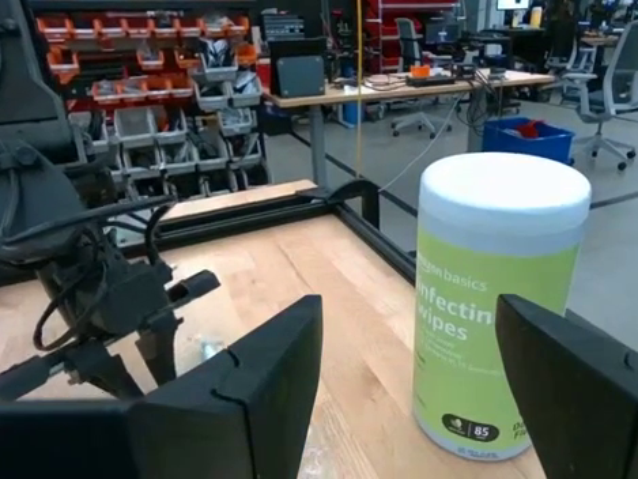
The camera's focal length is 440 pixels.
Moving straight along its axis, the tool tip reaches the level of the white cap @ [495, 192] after 153 millimetres.
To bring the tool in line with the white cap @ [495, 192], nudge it right.
